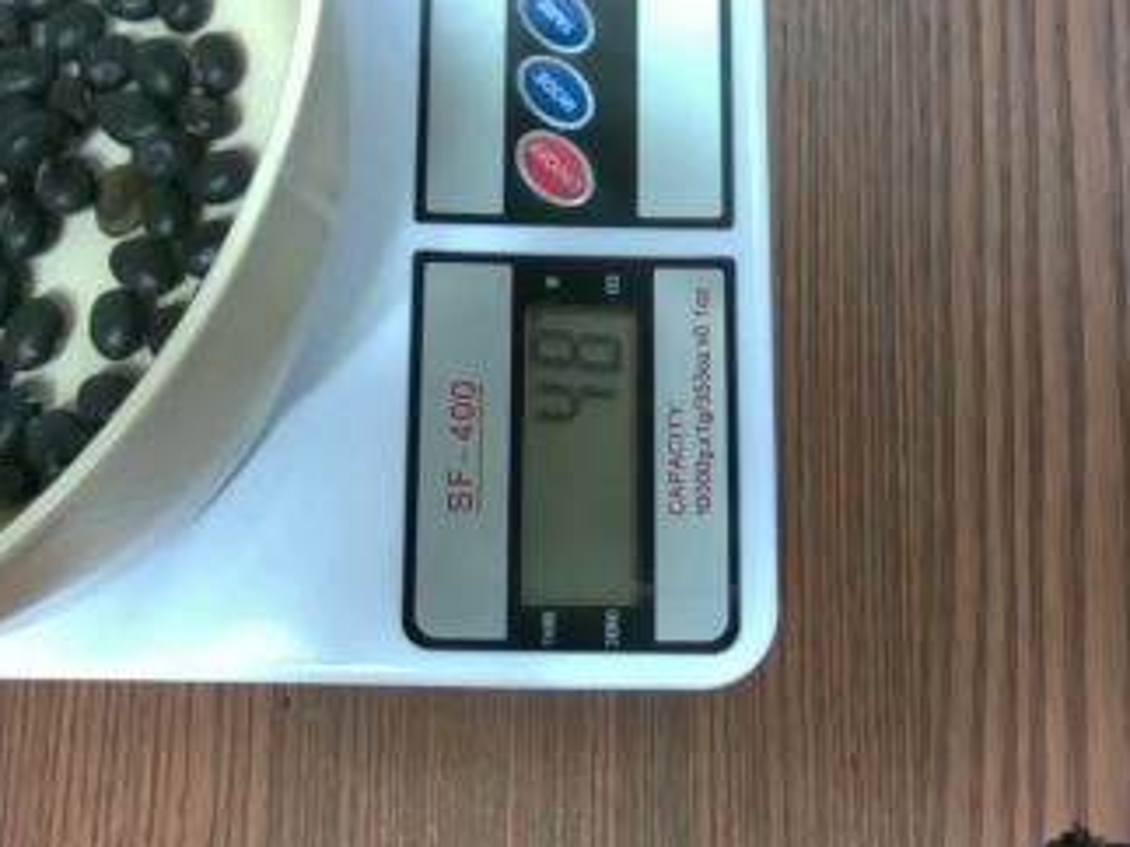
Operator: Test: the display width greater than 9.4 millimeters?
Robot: Yes.
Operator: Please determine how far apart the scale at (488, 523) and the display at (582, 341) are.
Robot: 35 millimeters.
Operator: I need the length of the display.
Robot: 52 millimeters.
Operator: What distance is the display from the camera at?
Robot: 196 millimeters.
